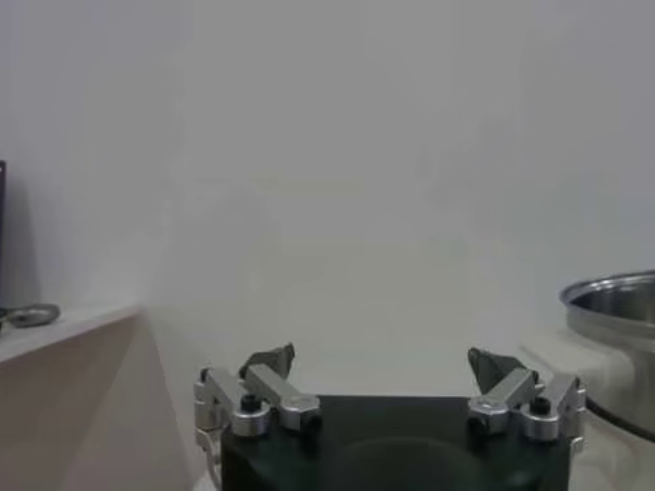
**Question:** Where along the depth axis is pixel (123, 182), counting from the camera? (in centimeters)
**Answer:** 74 cm.

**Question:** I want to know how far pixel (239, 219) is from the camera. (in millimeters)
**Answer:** 717 mm.

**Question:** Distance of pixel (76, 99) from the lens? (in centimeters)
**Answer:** 75 cm.

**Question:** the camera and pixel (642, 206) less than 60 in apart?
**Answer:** Yes.

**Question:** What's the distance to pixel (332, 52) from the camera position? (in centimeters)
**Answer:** 68 cm.

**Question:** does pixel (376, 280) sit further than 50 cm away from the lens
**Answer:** Yes.

